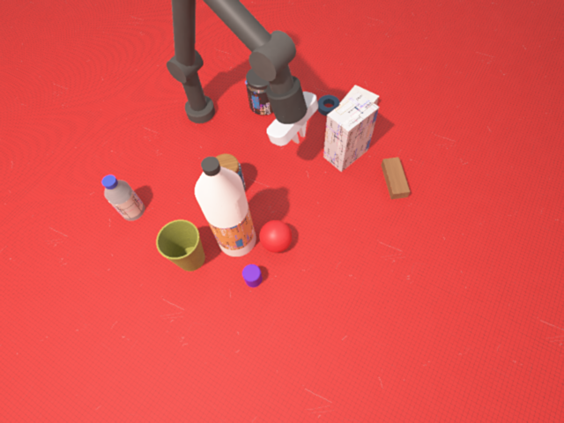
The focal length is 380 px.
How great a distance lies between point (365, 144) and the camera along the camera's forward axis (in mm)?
967

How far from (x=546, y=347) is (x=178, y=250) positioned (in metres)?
0.80

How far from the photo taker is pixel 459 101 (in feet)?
3.52

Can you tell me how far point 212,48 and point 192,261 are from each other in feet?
2.44

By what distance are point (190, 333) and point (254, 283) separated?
0.17 metres

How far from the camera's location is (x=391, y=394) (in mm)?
740

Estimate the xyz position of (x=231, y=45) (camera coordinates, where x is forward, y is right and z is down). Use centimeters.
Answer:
(121.9, -16.1, -52.9)

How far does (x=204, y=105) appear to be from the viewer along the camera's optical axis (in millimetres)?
1047

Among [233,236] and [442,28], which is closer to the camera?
[233,236]

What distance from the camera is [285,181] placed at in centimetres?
97.4

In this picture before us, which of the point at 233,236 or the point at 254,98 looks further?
the point at 254,98

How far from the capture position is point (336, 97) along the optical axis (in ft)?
3.52

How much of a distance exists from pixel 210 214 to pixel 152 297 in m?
0.28

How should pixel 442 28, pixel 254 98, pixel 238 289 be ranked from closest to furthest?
pixel 238 289 → pixel 254 98 → pixel 442 28

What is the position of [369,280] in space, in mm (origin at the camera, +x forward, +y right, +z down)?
(846, 194, 153)

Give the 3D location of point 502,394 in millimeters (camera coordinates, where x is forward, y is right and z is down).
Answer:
(732, 422, 349)

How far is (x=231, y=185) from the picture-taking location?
2.199 ft

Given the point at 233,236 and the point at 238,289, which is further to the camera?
the point at 238,289

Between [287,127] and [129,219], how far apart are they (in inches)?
17.82

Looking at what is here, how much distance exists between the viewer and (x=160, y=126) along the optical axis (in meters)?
1.08

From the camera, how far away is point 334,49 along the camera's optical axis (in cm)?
119.0

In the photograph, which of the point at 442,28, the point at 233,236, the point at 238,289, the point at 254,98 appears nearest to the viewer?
the point at 233,236

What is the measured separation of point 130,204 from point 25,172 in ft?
1.21
